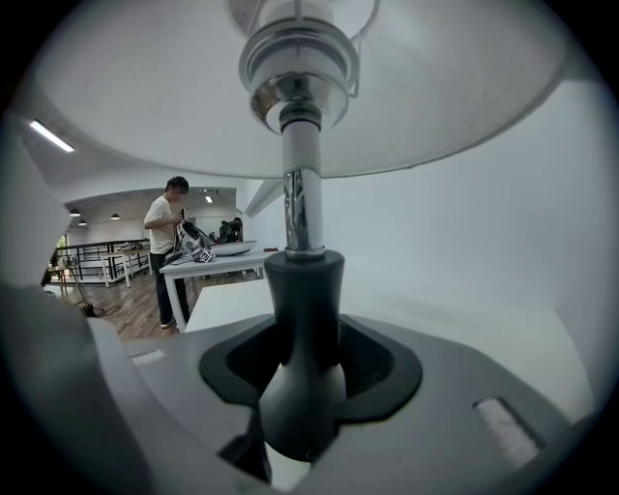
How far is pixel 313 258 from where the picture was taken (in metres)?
0.076

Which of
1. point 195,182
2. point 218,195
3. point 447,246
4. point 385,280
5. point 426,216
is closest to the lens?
point 447,246

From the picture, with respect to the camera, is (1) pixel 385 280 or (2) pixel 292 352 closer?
(2) pixel 292 352

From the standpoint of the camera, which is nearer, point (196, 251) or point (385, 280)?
point (385, 280)

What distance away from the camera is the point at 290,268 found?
0.070 metres

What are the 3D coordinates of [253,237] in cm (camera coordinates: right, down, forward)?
(-108.1, -11.1, 259.1)

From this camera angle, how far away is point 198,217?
3.353 m

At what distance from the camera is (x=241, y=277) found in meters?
2.639

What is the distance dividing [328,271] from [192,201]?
4604mm

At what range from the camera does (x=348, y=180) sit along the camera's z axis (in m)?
0.598

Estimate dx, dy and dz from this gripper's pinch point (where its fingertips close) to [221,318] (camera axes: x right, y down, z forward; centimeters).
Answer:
(-18.5, 10.7, 15.5)

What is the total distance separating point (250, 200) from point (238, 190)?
1283mm

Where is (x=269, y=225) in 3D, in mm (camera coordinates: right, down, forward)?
(-521, -213, 1722)

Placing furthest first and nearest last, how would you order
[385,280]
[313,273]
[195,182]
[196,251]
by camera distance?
[195,182], [196,251], [385,280], [313,273]

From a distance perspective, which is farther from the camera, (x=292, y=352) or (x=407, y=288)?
(x=407, y=288)

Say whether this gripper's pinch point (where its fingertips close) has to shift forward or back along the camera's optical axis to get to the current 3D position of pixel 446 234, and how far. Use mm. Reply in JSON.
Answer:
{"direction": "forward", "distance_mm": 191}

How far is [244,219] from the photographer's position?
3182 mm

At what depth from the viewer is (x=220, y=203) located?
3.598 metres

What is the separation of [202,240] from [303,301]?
1210mm

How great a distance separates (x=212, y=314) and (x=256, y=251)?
3.722 feet

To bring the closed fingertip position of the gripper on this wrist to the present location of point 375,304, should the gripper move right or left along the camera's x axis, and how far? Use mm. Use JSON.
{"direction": "right", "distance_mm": 155}

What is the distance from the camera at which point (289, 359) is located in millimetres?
79

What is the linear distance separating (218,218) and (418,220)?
4461 mm

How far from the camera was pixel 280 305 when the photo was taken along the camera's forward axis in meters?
0.075

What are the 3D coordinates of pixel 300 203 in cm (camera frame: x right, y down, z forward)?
(-0.6, -2.1, 7.4)

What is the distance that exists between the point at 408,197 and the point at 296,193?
1.456 feet

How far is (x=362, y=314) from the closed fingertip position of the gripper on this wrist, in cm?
22.3
